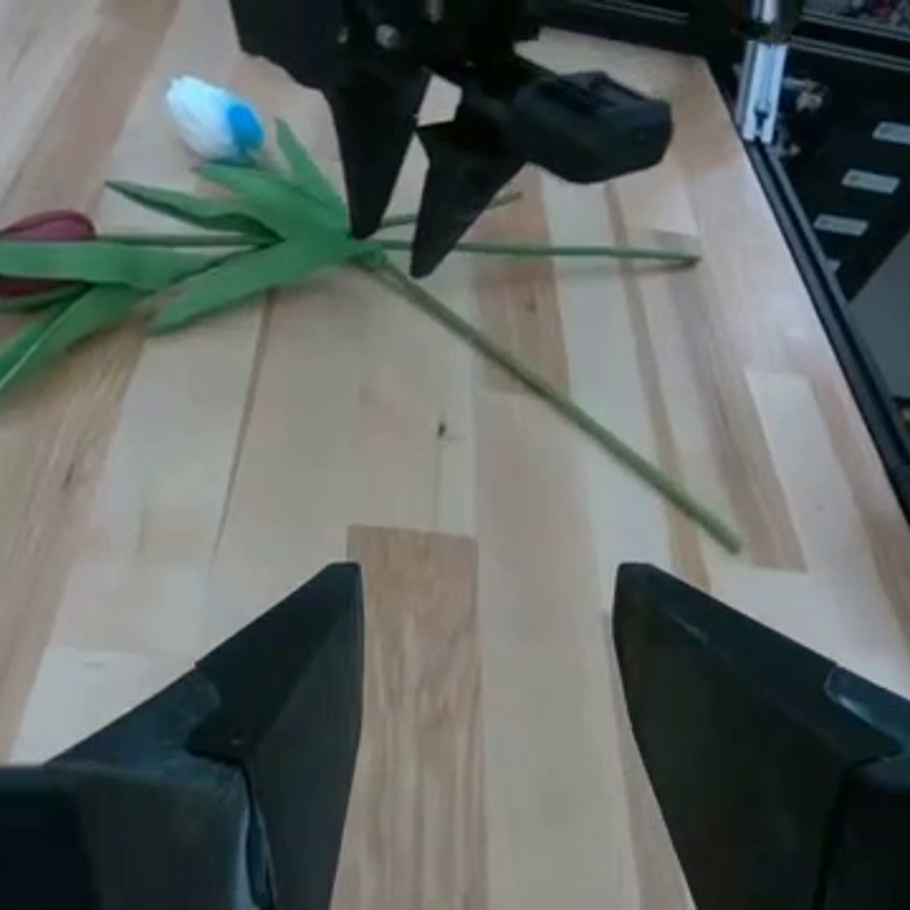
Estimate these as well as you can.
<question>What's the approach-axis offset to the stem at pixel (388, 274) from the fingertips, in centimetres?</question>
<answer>Around 29 cm.</answer>
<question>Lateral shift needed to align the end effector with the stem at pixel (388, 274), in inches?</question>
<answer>Left by 1 in.</answer>
